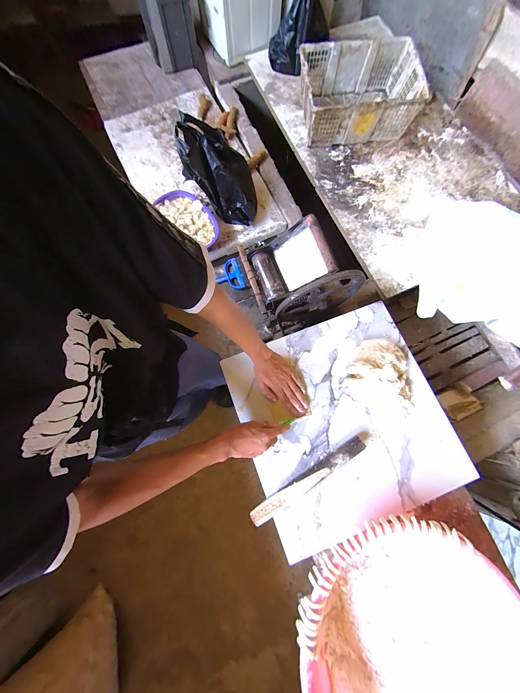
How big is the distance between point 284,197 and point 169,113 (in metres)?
0.74

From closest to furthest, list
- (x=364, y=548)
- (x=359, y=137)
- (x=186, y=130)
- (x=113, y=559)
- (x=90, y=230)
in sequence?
1. (x=90, y=230)
2. (x=364, y=548)
3. (x=186, y=130)
4. (x=359, y=137)
5. (x=113, y=559)

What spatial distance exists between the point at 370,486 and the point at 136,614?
152.5cm

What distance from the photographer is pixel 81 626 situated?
1069 mm

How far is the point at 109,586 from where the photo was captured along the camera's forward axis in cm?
122.1

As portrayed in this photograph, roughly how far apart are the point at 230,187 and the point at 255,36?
2.946 feet

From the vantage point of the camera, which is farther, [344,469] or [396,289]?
[396,289]

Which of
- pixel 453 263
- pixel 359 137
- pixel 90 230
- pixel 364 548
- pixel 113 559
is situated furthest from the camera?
pixel 113 559

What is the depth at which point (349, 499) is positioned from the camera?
0.54 m

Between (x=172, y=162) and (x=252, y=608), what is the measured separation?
2271 millimetres

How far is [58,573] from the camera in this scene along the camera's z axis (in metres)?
1.20

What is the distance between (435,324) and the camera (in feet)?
3.39

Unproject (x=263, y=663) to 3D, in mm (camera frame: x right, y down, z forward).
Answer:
(19, 1582, 1142)

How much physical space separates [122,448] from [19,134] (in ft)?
1.74

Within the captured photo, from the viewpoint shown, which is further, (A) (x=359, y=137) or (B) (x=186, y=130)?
(A) (x=359, y=137)

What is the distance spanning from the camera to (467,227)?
883 millimetres

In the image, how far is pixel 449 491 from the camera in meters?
0.53

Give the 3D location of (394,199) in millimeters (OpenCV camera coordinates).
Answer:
(576, -631, 980)

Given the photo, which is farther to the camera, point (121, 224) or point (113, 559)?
point (113, 559)

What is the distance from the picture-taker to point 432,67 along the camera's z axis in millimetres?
1138

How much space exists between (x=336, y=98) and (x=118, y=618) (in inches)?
108.98

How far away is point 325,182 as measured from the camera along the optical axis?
3.273ft

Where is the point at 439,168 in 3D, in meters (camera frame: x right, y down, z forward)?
(0.795, -0.788, 1.014)
